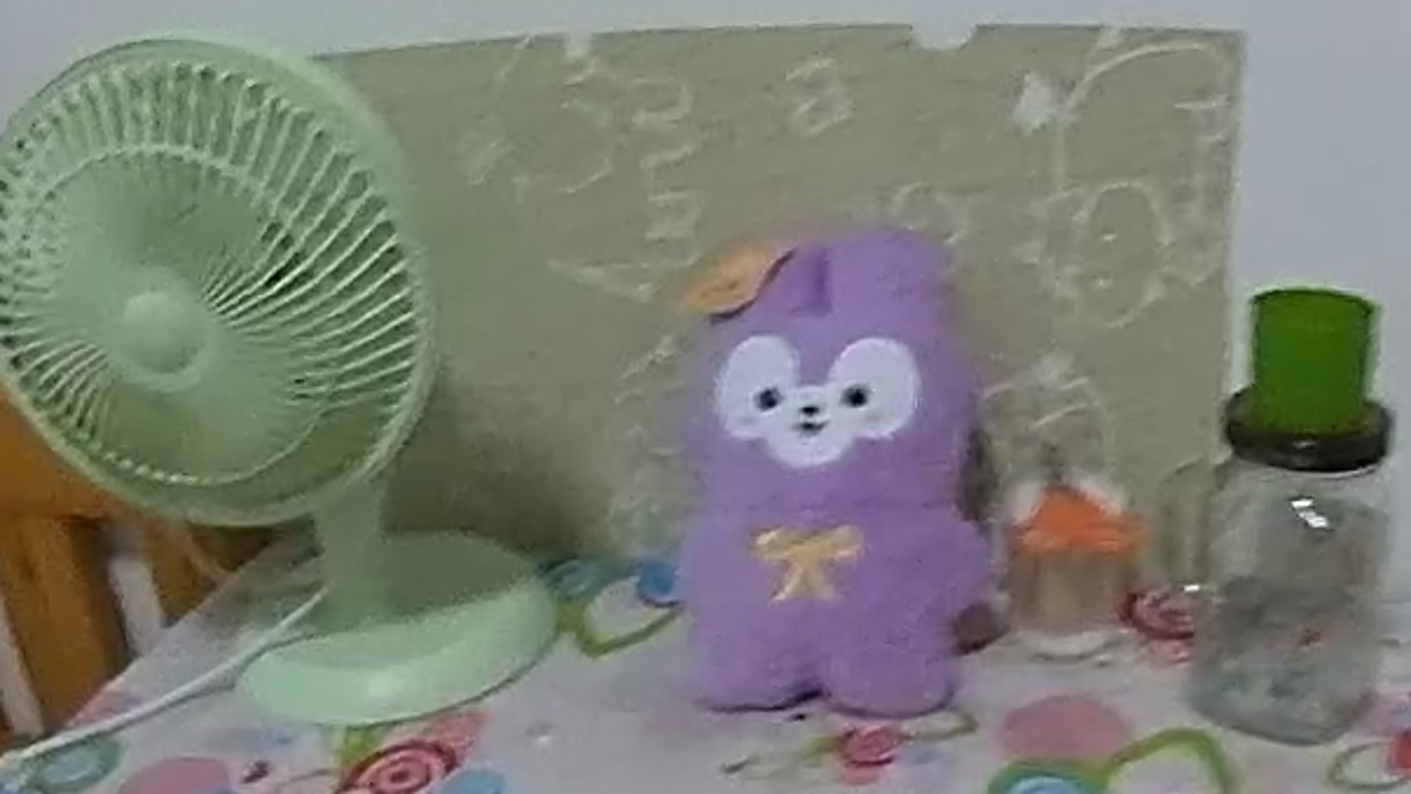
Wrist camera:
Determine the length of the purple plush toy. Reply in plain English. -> End to end, the purple plush toy spans about 22.0 cm.
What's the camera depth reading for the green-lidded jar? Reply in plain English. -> The z-distance from the camera to the green-lidded jar is 58.4 cm.
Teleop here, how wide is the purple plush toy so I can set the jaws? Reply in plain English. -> A gripper closing on the purple plush toy needs an opening of about 12.0 cm.
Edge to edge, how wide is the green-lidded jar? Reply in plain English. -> Side to side, the width of the green-lidded jar is about 7.6 cm.
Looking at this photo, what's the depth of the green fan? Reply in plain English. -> In this image, the depth of the green fan is roughly 50.5 cm.
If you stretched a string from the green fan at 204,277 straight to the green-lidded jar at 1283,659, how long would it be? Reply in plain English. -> The vector from the green fan at 204,277 to the green-lidded jar at 1283,659 has a length of 46.0 cm.
